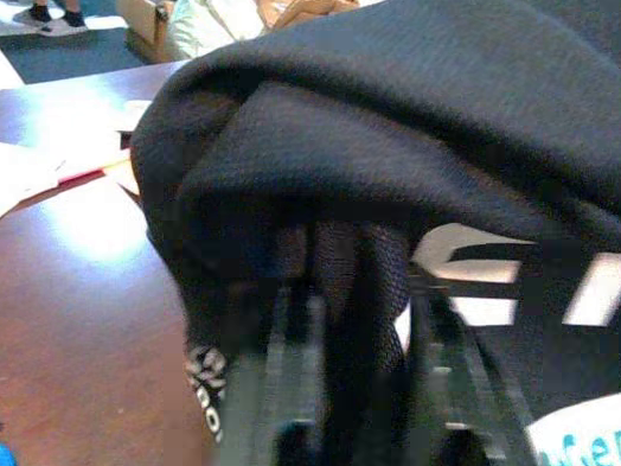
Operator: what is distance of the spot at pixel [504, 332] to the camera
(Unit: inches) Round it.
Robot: about 4 in
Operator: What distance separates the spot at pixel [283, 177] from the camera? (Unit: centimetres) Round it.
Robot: about 7 cm
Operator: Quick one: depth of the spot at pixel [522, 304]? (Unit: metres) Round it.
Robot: about 0.10 m
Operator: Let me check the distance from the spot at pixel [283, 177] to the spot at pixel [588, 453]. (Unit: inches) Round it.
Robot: about 4 in
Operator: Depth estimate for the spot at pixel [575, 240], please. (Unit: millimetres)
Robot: about 80 mm
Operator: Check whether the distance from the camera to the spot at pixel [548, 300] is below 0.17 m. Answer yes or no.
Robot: yes
